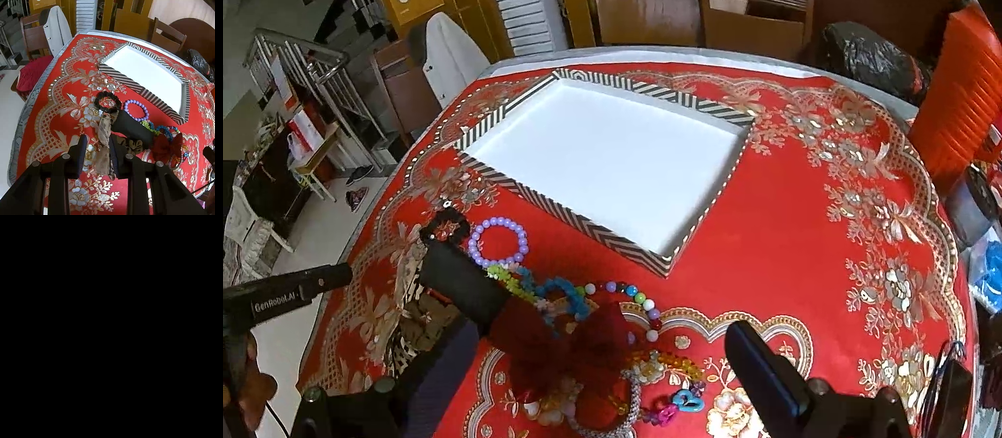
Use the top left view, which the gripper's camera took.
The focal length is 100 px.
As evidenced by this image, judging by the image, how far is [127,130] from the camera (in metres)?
0.210

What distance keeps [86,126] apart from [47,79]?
198 millimetres

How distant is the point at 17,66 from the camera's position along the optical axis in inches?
48.34

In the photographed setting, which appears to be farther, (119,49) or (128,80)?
(119,49)

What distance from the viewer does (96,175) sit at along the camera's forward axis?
182 millimetres

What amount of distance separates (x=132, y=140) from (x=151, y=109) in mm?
120

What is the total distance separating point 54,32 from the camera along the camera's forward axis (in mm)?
578

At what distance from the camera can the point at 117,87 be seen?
294mm

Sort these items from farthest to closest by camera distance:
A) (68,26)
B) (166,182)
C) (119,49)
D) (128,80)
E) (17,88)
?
(68,26) > (17,88) > (119,49) > (128,80) > (166,182)

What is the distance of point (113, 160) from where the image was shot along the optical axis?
8.6 centimetres

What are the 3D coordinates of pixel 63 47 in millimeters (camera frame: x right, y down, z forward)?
(-186, -270, 363)

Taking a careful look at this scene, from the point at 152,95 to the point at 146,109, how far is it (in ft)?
0.138

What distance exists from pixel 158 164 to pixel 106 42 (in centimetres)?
49.8

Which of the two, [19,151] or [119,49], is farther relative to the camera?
[119,49]

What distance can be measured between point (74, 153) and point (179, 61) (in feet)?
2.436

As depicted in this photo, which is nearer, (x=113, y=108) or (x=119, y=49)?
(x=113, y=108)

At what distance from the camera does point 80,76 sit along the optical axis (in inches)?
11.48

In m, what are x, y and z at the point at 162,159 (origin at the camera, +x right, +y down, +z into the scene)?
(0.139, 0.126, 0.200)

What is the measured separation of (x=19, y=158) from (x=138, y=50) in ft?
1.890

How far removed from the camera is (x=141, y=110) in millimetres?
272

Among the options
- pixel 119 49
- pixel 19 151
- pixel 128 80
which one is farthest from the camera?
pixel 119 49

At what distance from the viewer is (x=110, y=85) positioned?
0.292m

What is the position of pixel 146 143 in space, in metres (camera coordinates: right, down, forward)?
(0.090, 0.080, 0.211)
